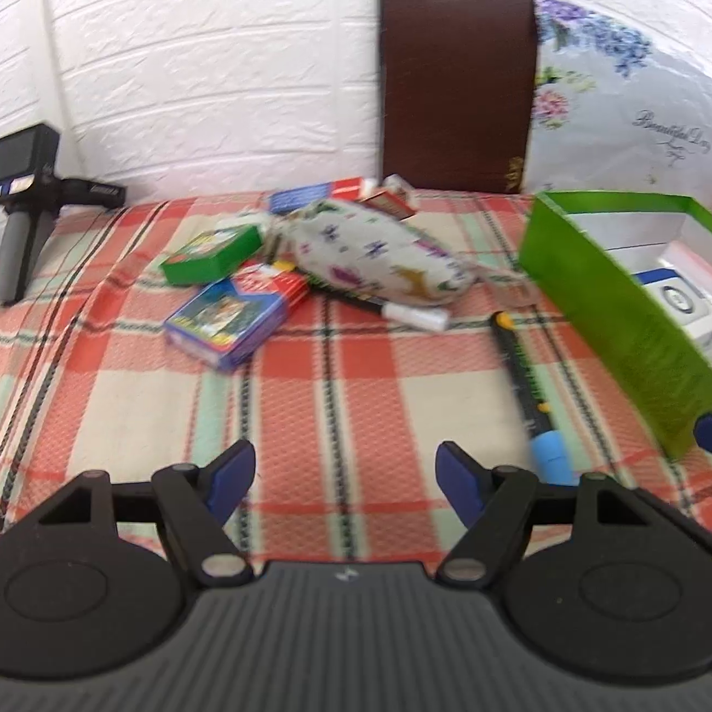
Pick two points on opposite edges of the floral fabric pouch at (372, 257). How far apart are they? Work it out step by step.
True size ≈ 5.6 cm
Opposite edges: (357, 295), (390, 215)
Size in the image = √((390 − 357)² + (295 − 215)²) = 87 px
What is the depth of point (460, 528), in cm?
17.7
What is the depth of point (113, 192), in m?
0.38
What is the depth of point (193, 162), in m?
0.42
